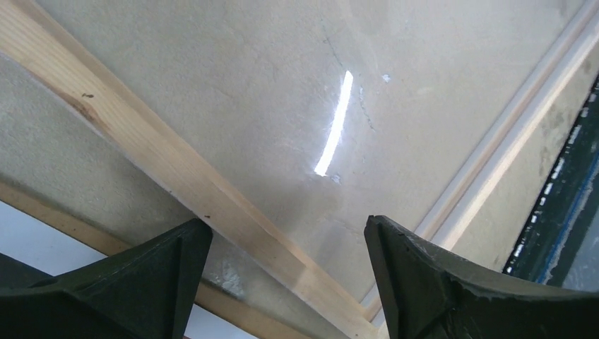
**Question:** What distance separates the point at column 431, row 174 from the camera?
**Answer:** 0.224m from the camera.

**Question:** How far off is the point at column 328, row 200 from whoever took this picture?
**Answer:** Around 0.185m.

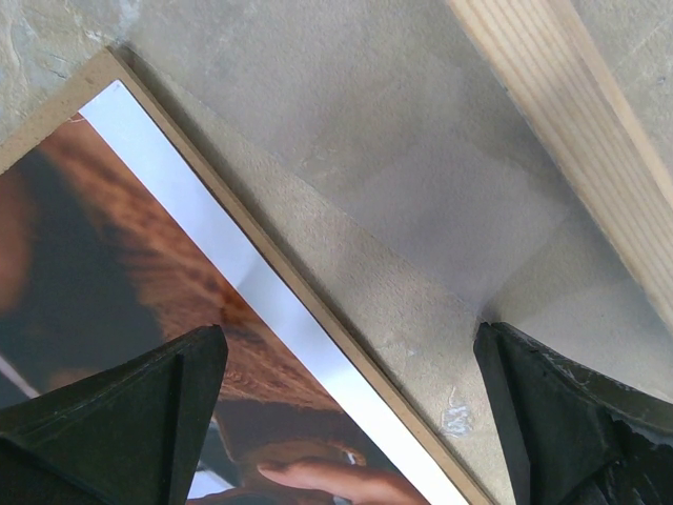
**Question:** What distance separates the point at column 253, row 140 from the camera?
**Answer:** 0.127m from the camera.

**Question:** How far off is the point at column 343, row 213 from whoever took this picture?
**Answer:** Around 0.134m.

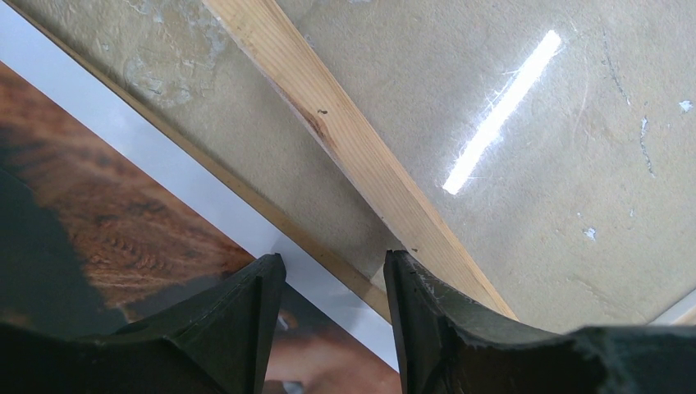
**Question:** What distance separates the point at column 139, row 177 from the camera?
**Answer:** 0.134m from the camera.

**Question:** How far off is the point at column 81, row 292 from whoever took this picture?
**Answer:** Around 0.142m.

